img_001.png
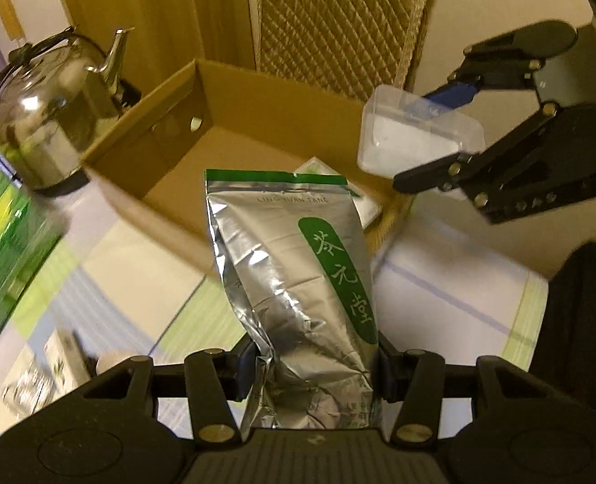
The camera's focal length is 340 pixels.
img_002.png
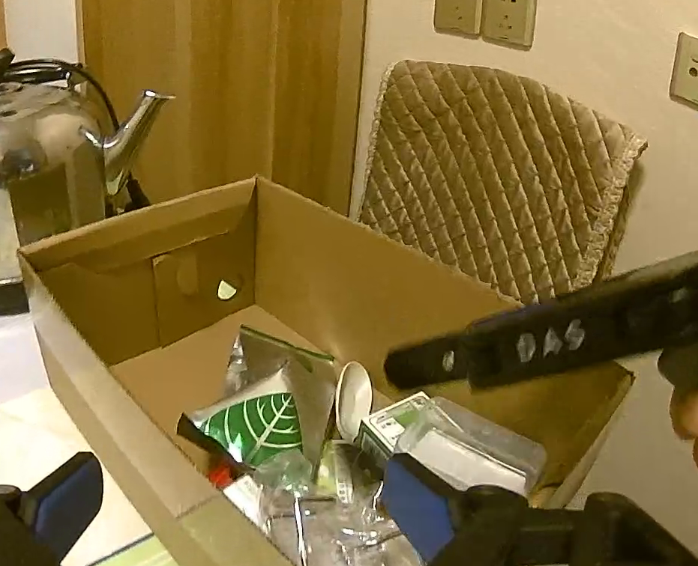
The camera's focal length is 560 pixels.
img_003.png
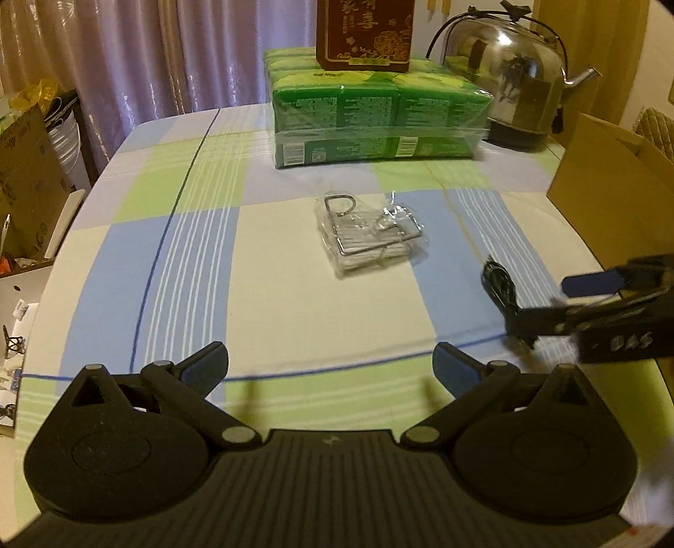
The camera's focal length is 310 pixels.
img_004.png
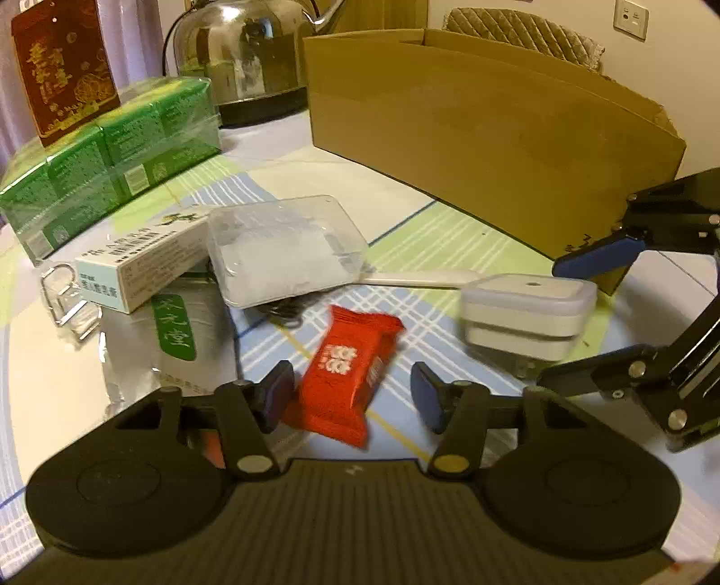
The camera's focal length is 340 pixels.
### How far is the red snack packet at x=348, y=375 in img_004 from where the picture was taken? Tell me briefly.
The red snack packet at x=348, y=375 in img_004 sits about 137 mm away.

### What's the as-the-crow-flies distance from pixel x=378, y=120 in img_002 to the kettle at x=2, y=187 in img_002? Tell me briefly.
Somewhere around 585 mm.

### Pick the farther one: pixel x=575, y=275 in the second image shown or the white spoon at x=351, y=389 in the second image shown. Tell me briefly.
Pixel x=575, y=275 in the second image shown is the farther one.

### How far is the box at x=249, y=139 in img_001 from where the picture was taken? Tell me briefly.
487 mm.

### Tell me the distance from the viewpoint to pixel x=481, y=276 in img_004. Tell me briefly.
That's 211 mm.

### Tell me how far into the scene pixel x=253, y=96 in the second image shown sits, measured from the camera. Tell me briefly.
About 783 mm from the camera.

